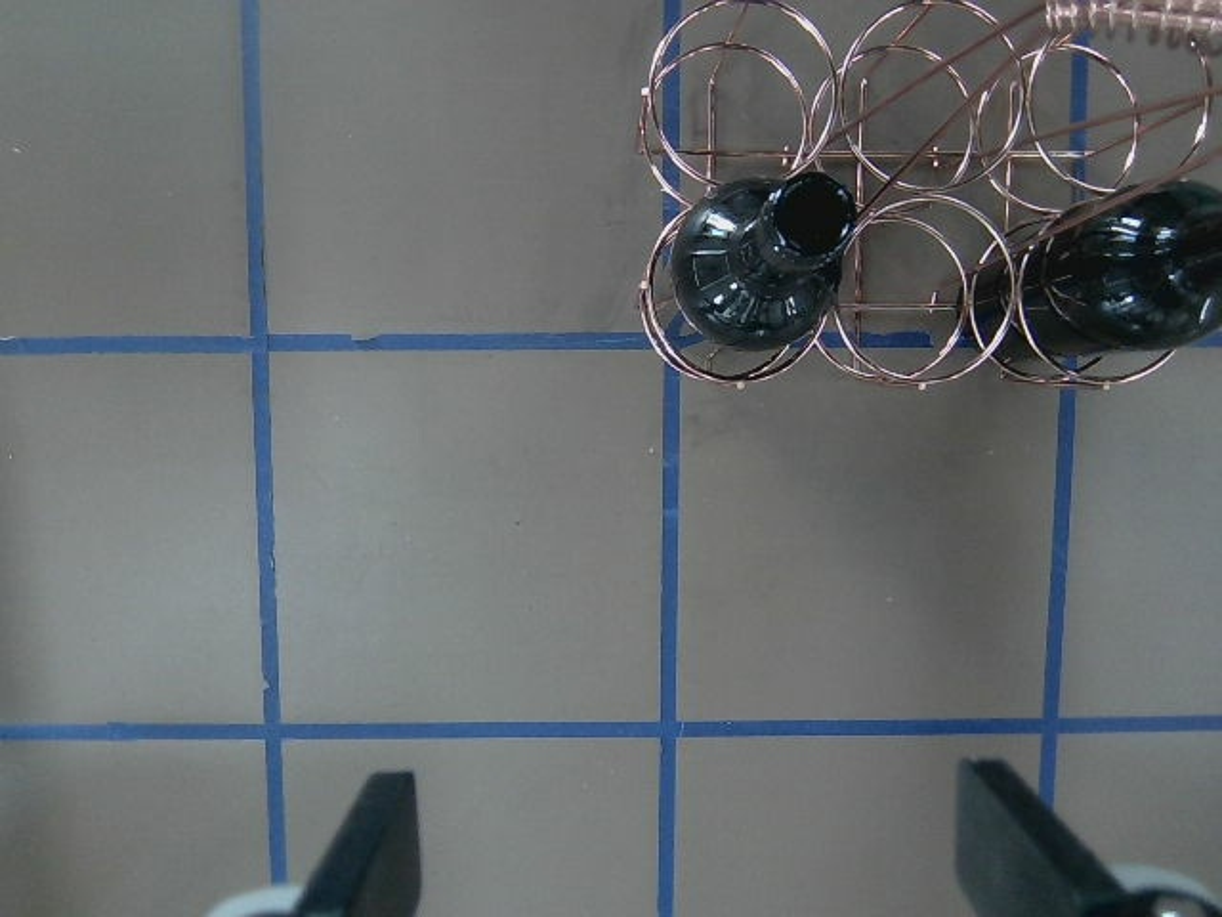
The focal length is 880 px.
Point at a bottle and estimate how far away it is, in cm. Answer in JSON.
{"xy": [783, 291], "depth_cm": 35.0}
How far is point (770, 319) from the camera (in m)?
0.361
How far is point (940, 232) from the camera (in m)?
0.519
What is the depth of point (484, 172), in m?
0.514
